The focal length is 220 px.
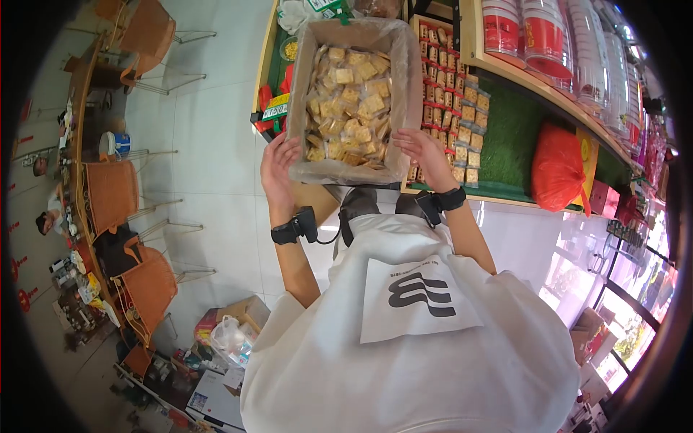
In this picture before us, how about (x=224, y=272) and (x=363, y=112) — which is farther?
(x=224, y=272)

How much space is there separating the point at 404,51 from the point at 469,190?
0.547m

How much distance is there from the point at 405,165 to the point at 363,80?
31.7 centimetres

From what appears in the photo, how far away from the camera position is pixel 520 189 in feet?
2.448

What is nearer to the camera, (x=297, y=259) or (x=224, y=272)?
(x=297, y=259)

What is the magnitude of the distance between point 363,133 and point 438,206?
0.382 metres

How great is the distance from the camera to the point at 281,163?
0.443 meters

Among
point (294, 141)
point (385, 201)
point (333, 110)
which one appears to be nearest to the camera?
point (294, 141)

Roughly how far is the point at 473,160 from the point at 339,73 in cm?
56.6

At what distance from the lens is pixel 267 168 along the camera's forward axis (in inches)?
14.41

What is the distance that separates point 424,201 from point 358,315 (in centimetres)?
24.4

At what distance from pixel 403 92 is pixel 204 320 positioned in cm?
214.0

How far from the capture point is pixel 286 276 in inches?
16.52

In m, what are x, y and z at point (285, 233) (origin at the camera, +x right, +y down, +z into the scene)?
(-0.112, 0.040, 0.400)

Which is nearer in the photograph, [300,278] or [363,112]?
[300,278]

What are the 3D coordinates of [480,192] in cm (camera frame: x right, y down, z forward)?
(52.2, -7.8, 73.9)

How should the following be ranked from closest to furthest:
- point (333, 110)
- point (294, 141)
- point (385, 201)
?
point (294, 141), point (333, 110), point (385, 201)

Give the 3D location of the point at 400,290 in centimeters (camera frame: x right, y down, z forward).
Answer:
(7.8, 11.0, 29.5)

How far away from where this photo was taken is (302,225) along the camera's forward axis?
16.89 inches

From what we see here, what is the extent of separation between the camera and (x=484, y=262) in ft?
1.177

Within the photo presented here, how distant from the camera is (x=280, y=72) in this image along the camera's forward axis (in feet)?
2.302

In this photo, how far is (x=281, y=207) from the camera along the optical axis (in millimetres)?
391

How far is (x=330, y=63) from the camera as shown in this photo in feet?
1.946
